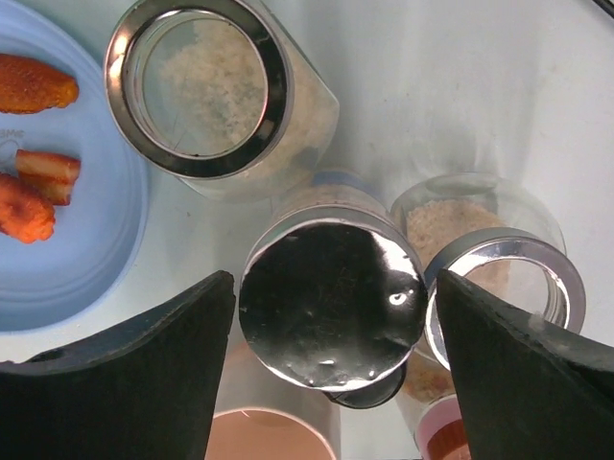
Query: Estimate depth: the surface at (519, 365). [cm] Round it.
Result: 8 cm
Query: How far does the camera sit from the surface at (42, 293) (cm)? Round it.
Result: 28 cm
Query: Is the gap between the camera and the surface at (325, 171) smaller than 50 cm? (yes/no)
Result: Yes
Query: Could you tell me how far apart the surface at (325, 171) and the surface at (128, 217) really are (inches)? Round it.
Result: 5 in
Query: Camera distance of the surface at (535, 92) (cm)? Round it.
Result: 24 cm
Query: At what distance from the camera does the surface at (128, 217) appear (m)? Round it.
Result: 0.26 m
